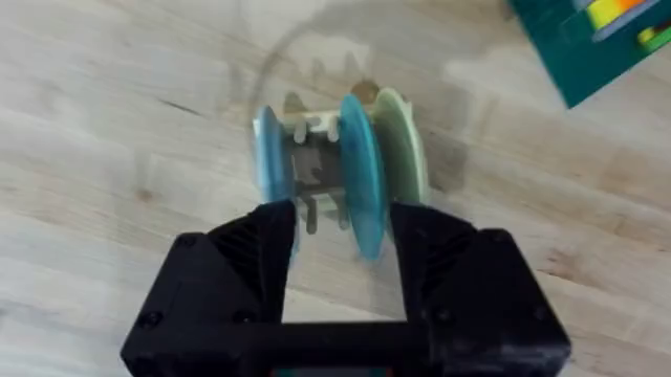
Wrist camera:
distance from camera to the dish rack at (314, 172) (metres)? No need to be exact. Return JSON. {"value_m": 0.33}
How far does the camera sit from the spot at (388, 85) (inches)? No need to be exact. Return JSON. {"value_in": 12}
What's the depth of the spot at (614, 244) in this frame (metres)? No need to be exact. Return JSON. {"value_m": 0.36}
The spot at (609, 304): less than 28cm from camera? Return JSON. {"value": false}
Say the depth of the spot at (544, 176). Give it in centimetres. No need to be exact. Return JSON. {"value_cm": 34}
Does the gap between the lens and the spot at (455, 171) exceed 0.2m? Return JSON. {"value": true}
